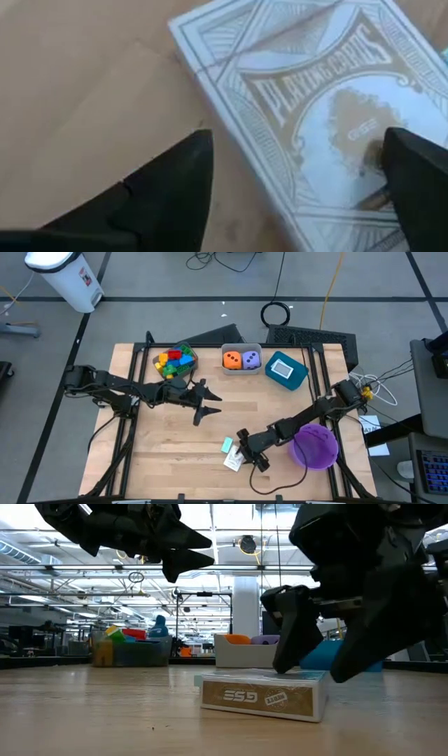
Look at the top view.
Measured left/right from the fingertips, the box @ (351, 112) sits 15 mm right.
